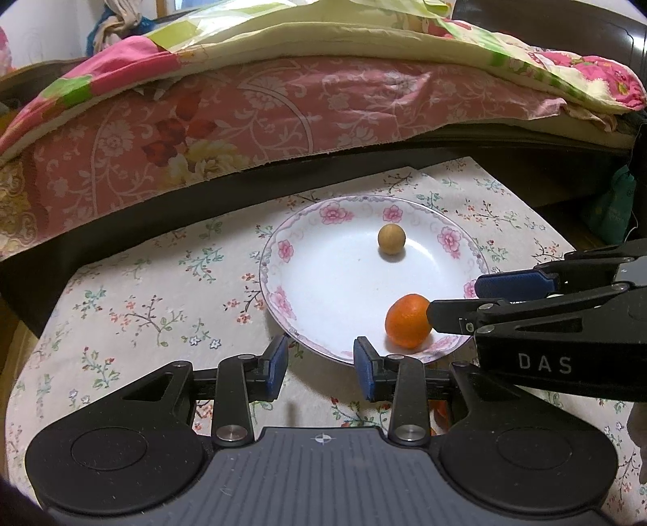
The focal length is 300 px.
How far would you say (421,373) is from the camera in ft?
0.295

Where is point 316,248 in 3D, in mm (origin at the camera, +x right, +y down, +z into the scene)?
(-5, -23, 266)

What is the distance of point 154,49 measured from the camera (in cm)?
20.0

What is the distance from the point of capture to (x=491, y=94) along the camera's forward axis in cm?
32.0

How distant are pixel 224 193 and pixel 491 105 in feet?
1.231

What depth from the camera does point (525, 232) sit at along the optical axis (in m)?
0.290

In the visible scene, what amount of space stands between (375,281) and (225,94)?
0.228 m

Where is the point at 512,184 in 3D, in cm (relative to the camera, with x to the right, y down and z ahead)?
(34.2, -16.1, 45.2)

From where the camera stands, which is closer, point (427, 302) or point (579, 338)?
point (579, 338)

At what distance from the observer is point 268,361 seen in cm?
10.9

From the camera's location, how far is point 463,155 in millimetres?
374

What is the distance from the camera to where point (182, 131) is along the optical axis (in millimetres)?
248

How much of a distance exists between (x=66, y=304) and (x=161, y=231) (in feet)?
0.453

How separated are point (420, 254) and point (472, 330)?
138 mm

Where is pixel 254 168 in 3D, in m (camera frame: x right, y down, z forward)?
(-0.069, -0.109, 0.294)

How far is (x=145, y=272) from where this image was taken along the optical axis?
0.864ft

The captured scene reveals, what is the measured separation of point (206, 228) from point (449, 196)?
0.898 ft

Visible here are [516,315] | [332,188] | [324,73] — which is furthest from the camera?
[332,188]

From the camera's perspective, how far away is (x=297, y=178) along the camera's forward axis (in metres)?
0.316

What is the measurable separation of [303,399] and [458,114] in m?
0.378

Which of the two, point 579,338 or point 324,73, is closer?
point 579,338

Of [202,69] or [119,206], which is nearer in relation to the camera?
[202,69]

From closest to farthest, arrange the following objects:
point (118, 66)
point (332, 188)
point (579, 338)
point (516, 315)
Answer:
point (579, 338), point (516, 315), point (118, 66), point (332, 188)
